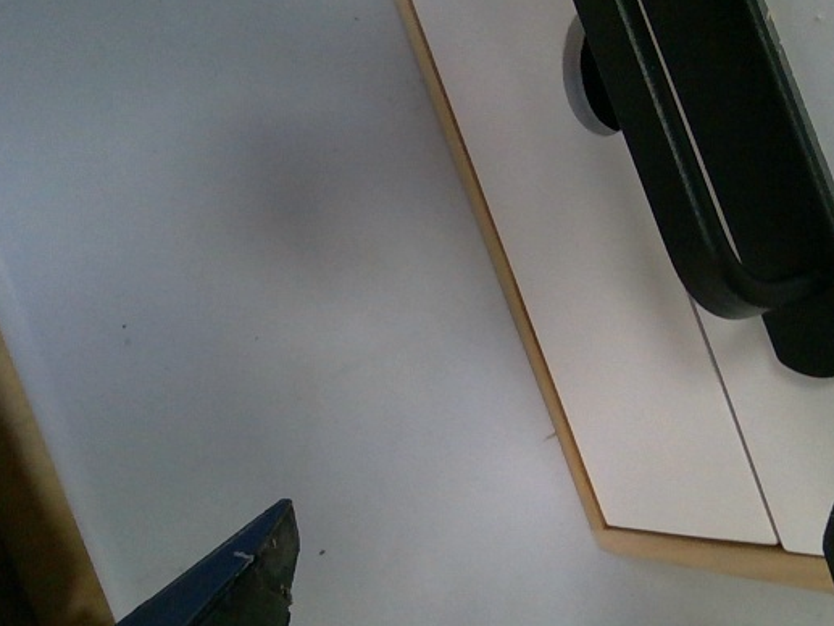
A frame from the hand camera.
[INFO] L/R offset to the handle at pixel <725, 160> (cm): 4.5 right
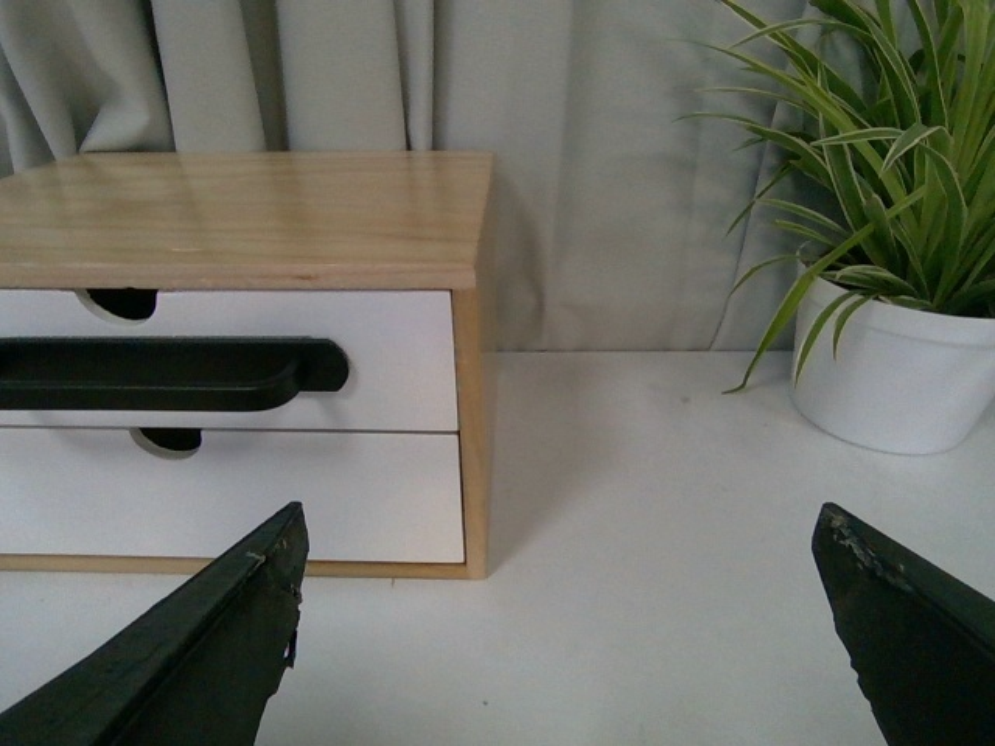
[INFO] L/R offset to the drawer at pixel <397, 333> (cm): 5.6 left
